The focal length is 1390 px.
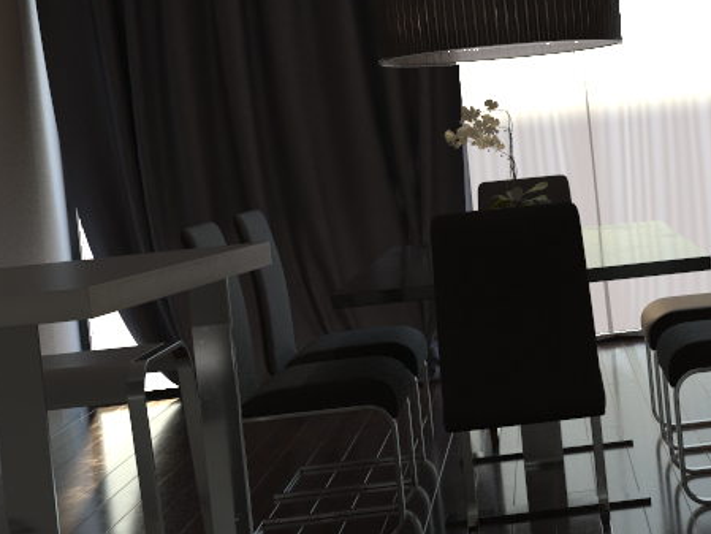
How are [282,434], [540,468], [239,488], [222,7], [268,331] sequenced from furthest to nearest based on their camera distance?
[222,7], [282,434], [268,331], [540,468], [239,488]

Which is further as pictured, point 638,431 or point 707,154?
point 707,154

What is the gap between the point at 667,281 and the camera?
7.27 m

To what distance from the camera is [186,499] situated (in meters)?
5.13

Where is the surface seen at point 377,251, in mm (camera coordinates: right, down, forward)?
(114, -80, 7159)

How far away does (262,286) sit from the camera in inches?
193

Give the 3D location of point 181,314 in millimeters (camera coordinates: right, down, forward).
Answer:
(-802, 217, 7045)

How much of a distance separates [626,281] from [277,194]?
1.83 m

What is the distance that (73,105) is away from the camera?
719 cm

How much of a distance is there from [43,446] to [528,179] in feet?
13.0

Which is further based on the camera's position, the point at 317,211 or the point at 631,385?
the point at 317,211

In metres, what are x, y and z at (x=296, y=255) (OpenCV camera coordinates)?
(-0.28, -0.06, 7.17)

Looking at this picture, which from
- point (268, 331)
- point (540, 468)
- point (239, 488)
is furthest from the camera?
point (268, 331)

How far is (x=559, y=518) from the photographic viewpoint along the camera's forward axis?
4.17 m

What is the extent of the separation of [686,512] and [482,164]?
137 inches

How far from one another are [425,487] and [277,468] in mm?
802

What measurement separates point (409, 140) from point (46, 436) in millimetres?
5318

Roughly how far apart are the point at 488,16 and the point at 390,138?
3104 millimetres

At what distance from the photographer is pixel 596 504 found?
4215 millimetres

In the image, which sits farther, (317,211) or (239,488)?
(317,211)

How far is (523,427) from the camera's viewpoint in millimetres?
4221

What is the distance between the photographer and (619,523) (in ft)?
13.2

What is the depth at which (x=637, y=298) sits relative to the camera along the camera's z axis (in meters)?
7.32
